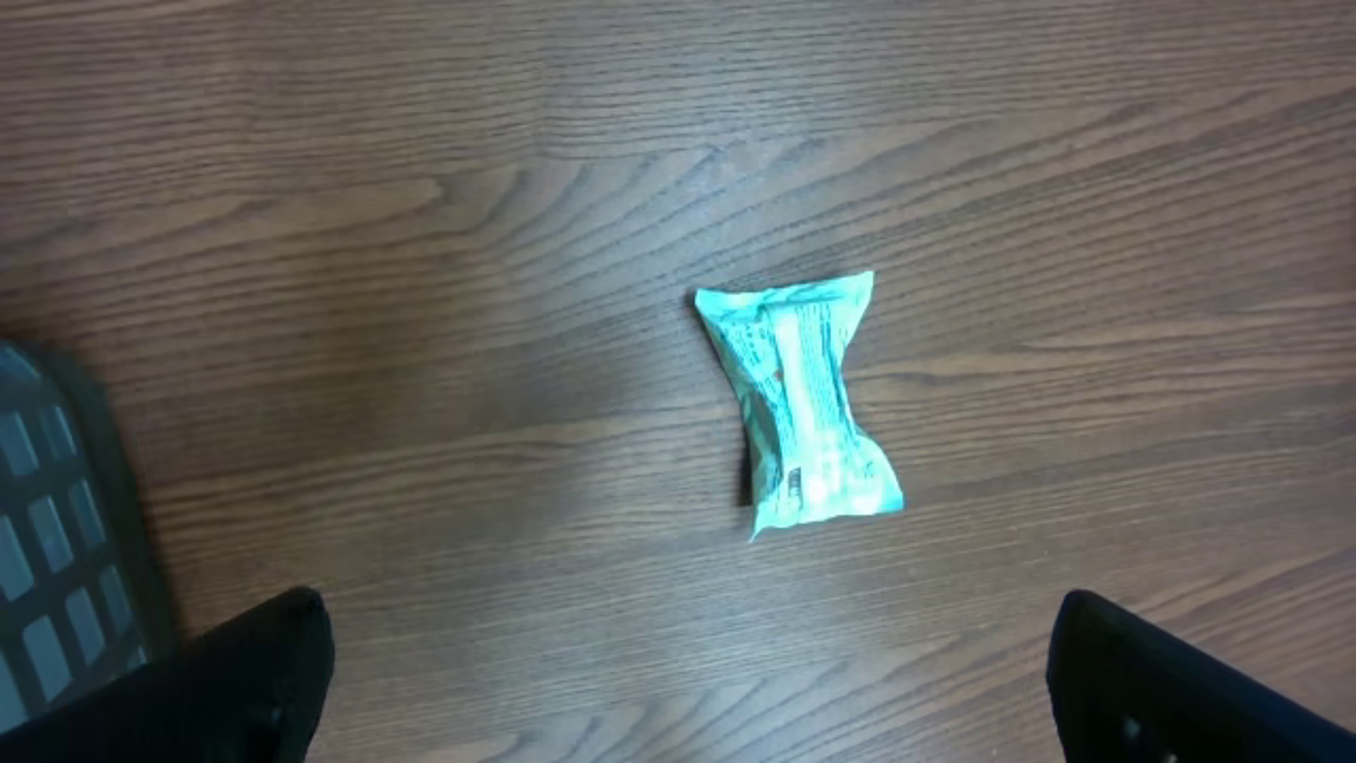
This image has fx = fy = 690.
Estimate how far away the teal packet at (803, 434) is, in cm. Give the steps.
True size: about 11.7 cm
Opposite edges: (783, 289), (816, 520)
Size in pixels = sqrt((816 - 783)^2 + (520 - 289)^2) = 233 px
Depth = focal length * true size / size in pixels = 690 * 11.7 / 233 = 34.6 cm
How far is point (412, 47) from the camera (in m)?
0.309
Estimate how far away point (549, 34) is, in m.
0.317
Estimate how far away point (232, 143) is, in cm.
30.4
